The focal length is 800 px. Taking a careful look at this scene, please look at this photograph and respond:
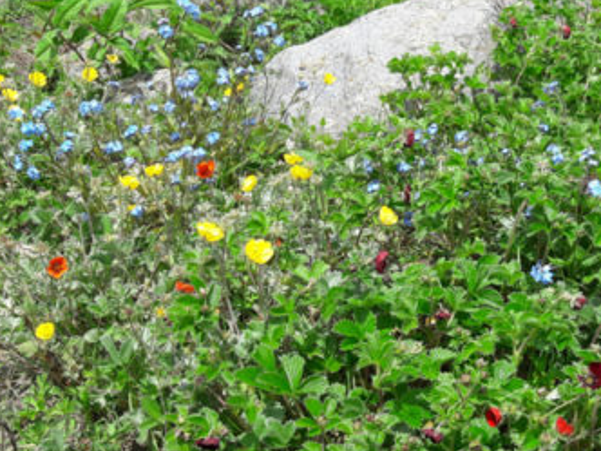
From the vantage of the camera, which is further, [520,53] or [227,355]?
[520,53]

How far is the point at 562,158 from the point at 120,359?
67.5 inches

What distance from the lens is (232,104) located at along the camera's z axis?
4.26 metres

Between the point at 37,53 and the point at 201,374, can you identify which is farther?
the point at 37,53

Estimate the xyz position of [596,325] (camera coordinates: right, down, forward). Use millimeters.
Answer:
(997, 334, 2576)

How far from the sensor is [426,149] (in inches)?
133

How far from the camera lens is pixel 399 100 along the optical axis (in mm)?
3718

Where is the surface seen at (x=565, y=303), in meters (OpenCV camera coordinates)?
(0.80, 0.23, 2.32)

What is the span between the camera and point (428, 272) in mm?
2495

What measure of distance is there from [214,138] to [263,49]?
1.66 meters

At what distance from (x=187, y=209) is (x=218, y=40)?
185cm

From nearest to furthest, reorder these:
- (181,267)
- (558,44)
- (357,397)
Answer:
(357,397) → (181,267) → (558,44)

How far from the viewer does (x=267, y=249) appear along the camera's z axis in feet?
7.86

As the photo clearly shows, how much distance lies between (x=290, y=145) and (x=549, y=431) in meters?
2.52

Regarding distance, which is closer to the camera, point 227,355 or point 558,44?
point 227,355

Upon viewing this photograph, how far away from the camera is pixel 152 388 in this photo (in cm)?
253

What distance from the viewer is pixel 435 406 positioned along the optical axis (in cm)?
210

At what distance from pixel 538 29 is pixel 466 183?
131cm

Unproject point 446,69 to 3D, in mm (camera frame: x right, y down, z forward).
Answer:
(818, -868, 4438)

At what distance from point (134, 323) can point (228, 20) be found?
2609 millimetres

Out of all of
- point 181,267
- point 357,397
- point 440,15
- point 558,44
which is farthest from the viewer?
point 440,15

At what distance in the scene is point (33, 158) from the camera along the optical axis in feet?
13.0

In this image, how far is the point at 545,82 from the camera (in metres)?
3.79
